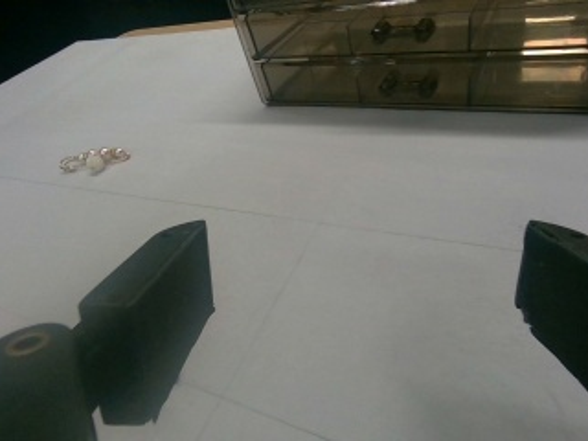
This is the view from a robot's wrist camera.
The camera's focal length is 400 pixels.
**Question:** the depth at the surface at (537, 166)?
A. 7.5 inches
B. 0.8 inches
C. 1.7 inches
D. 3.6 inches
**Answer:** A

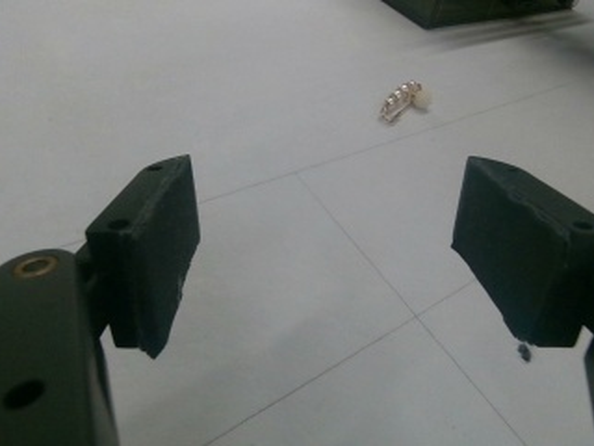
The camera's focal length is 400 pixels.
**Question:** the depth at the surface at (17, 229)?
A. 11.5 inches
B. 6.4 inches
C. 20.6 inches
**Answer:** B

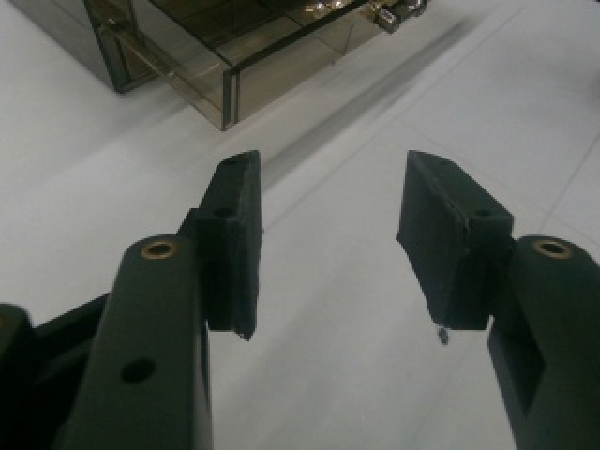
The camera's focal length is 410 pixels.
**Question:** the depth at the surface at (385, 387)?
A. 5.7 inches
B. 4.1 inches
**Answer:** A

